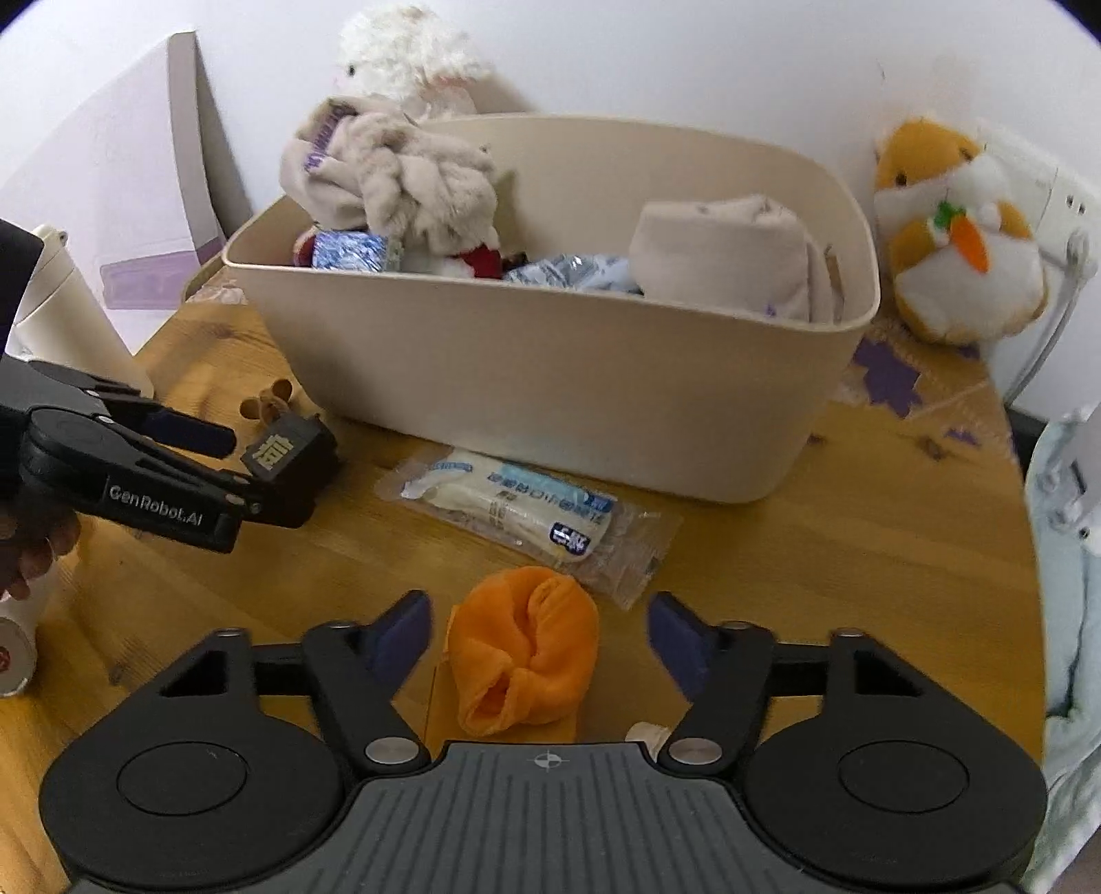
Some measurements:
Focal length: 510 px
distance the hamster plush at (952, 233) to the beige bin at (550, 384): 29.7 centimeters
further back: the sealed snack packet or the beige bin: the sealed snack packet
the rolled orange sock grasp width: 4.8 centimeters
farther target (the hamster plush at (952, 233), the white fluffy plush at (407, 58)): the white fluffy plush
